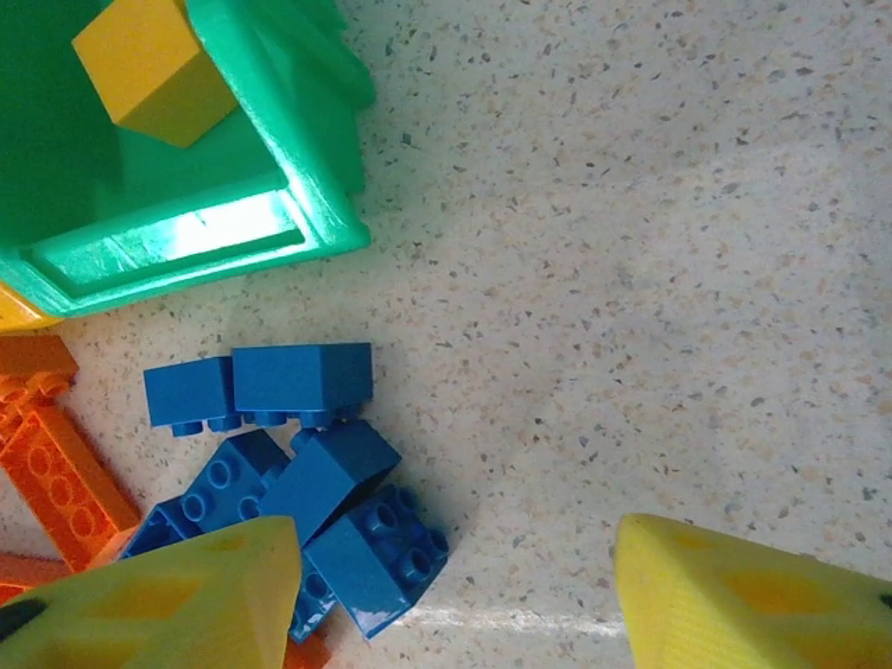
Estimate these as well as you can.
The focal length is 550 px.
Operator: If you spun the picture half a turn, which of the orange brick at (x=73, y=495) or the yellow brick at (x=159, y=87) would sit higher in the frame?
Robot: the orange brick
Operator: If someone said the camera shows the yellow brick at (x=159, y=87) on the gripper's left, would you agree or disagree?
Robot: agree
